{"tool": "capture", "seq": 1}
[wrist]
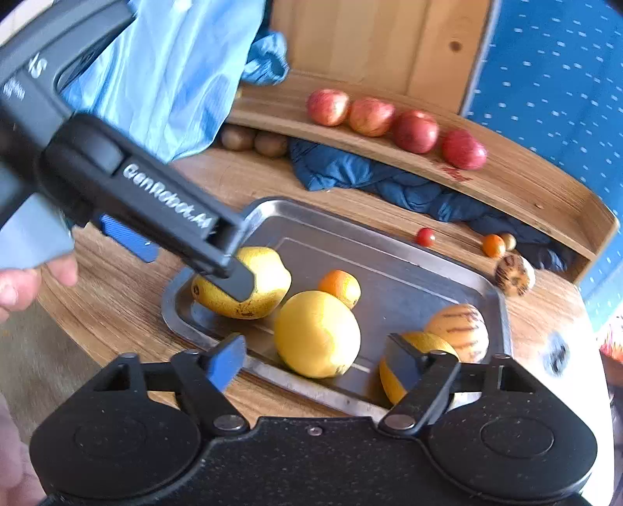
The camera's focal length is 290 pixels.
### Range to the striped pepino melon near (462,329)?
0.193 meters.

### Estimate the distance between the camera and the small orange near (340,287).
0.227 meters.

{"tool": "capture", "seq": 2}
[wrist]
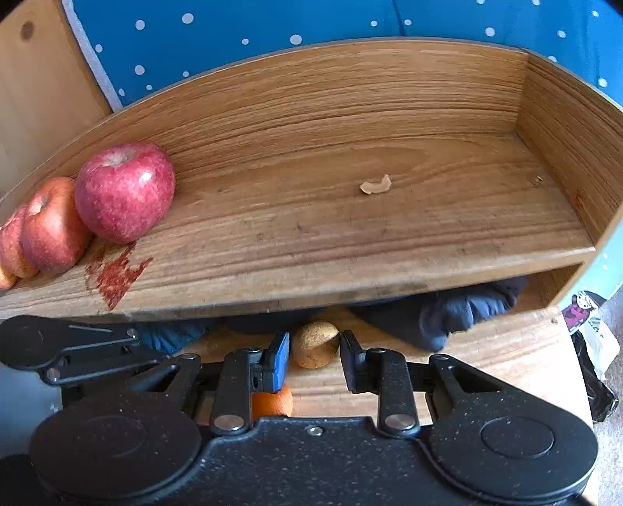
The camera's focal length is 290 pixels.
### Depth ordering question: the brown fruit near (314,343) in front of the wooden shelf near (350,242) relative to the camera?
Nope.

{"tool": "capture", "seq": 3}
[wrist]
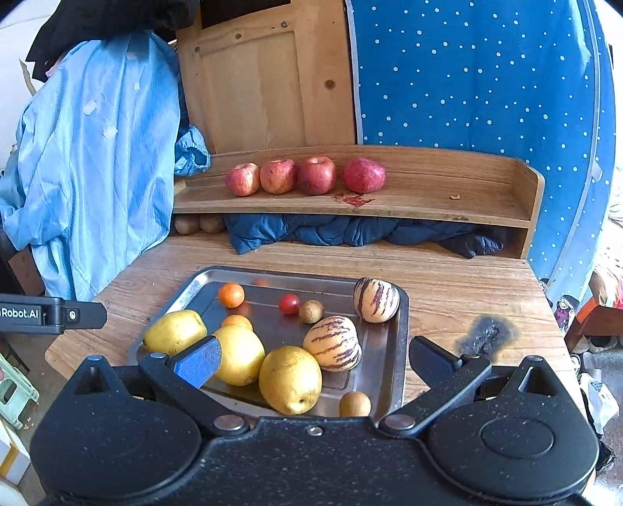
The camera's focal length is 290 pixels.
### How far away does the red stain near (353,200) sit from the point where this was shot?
0.435 meters.

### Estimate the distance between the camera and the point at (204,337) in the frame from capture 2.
0.188 meters.

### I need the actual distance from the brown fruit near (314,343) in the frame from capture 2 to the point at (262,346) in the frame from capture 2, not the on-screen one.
0.043 meters.

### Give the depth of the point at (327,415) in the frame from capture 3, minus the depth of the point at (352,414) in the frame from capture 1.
0.059 meters.

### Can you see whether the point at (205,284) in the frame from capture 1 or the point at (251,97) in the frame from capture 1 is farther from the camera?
The point at (251,97) in the frame from capture 1.

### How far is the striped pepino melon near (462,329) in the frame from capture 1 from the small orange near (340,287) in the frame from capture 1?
0.100 meters.

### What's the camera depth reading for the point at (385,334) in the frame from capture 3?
0.300 meters.

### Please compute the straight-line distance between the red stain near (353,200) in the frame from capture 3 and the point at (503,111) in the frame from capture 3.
0.301 meters.

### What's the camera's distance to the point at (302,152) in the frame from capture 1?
0.399 meters.

